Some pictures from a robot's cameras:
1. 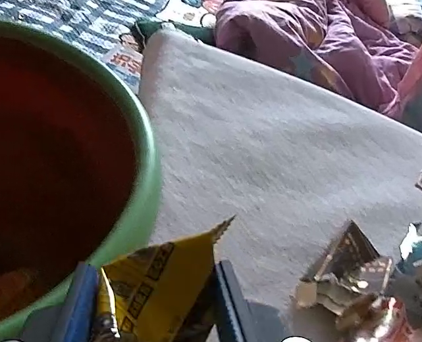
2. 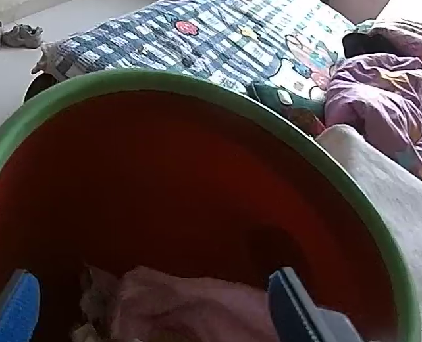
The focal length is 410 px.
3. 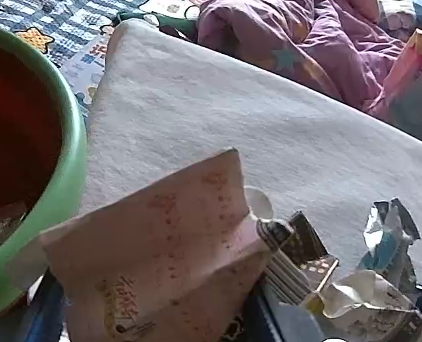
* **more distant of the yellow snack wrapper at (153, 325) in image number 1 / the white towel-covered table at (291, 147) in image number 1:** white towel-covered table
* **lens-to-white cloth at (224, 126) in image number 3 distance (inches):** 13.1
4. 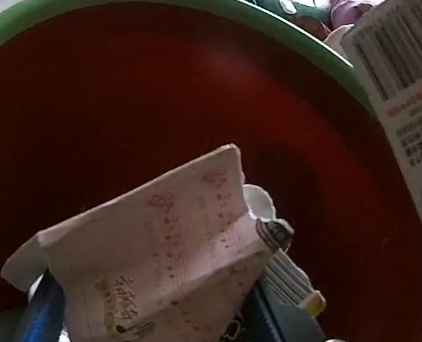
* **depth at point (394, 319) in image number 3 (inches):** 8.6
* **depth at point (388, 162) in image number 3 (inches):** 16.3
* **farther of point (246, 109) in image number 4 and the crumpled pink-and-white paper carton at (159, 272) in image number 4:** point (246, 109) in image number 4
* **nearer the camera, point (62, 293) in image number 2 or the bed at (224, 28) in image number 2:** point (62, 293) in image number 2
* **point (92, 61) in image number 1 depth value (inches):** 9.7
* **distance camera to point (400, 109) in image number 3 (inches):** 34.9
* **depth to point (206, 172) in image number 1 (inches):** 11.4
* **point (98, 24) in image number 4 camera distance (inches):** 7.8
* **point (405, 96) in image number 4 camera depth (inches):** 4.3
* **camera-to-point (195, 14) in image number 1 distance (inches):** 47.9
